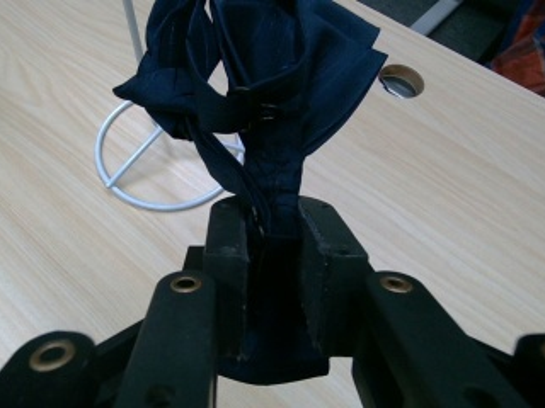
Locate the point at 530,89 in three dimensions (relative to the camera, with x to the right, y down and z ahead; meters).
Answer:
(0.545, -0.245, 0.840)

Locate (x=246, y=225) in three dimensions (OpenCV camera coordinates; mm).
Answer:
(-7, 5, 95)

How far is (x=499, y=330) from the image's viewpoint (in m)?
0.300

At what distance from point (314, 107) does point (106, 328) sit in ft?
0.791

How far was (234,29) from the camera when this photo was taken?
9.2 cm

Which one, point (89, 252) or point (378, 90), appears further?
point (378, 90)

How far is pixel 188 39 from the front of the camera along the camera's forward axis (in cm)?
9.3

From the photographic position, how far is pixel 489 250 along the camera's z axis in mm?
331

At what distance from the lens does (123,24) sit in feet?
1.342

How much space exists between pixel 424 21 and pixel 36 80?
1379 millimetres

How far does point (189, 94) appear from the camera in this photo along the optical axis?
0.095 meters

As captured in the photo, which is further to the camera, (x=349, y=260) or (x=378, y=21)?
(x=378, y=21)

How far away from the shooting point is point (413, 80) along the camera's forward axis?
0.427 meters

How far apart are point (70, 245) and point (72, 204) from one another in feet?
0.125

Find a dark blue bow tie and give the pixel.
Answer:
(259, 77)

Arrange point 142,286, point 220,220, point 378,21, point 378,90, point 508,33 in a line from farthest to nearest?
point 508,33 > point 378,21 > point 378,90 > point 142,286 > point 220,220

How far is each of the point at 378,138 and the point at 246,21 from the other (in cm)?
30.3

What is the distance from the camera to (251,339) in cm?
8.9
